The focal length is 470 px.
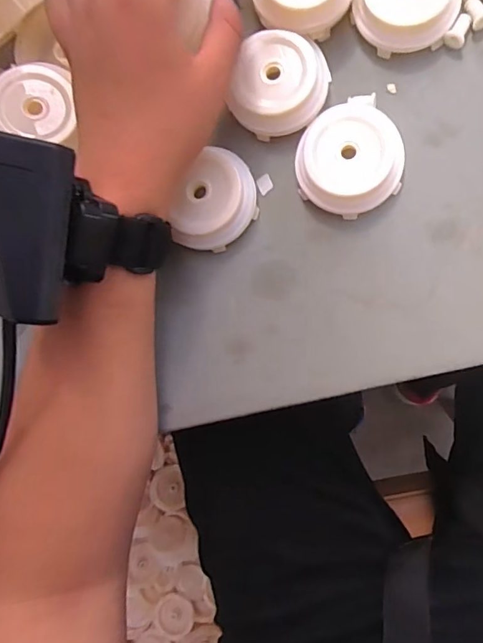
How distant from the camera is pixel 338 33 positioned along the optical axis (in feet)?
0.88

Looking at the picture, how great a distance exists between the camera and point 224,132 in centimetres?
28.0

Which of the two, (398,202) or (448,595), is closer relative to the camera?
(398,202)

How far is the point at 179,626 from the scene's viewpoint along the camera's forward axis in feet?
2.23

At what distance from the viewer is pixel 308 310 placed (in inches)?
10.20

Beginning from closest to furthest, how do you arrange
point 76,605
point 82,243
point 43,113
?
point 82,243, point 76,605, point 43,113

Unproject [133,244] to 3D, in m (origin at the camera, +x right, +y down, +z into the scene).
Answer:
(-0.049, -0.036, 0.221)

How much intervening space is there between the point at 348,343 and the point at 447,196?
0.10m

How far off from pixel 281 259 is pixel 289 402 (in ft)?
0.27

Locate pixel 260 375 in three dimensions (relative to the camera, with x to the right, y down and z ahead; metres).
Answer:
(0.011, 0.030, 0.267)

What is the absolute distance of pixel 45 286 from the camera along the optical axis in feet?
0.67

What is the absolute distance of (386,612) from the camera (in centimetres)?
30.5

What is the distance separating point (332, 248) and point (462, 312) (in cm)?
7.9

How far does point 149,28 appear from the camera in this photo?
0.20m

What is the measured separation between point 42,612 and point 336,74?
0.32m

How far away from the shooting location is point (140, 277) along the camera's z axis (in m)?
0.24

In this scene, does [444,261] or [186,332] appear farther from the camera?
[186,332]

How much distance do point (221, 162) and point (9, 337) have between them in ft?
0.45

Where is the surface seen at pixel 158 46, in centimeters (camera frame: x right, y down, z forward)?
(-3.4, -11.7, 20.2)

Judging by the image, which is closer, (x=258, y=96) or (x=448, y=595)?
(x=258, y=96)

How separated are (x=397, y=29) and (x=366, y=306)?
15.1 cm

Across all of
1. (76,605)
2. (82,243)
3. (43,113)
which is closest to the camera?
(82,243)

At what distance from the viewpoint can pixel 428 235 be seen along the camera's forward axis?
0.25 metres
